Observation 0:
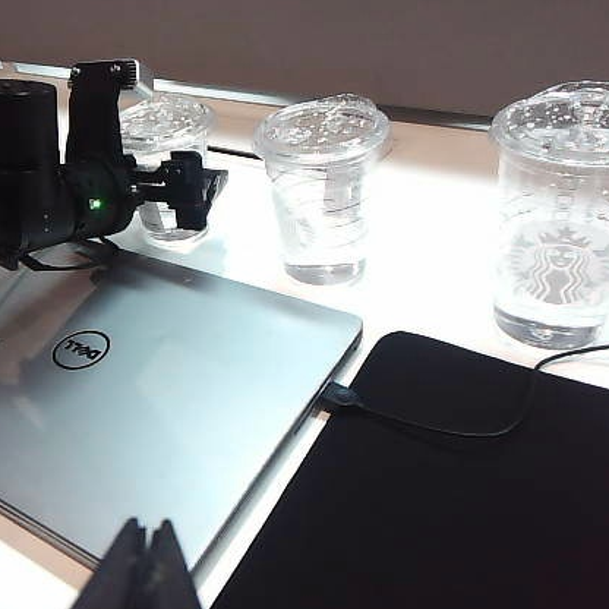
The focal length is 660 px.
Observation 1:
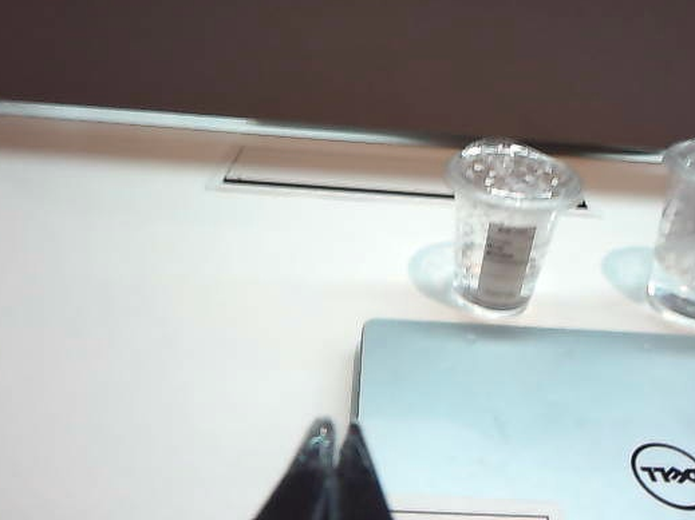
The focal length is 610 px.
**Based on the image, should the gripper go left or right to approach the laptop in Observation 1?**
right

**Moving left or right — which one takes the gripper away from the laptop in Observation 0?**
right

